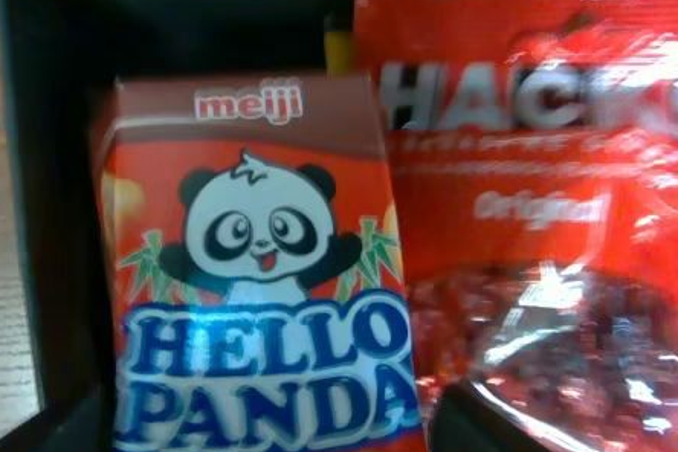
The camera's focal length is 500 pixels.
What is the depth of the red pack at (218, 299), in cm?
9.7
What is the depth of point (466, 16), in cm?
12.6
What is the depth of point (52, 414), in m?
0.077
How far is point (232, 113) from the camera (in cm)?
10.1
